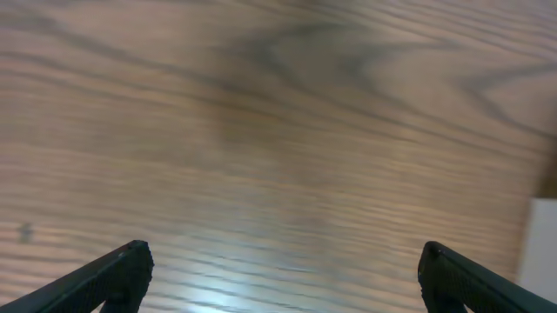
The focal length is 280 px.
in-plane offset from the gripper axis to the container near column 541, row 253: right: 23 centimeters, then down: 11 centimeters
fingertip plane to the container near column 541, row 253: 11 centimeters
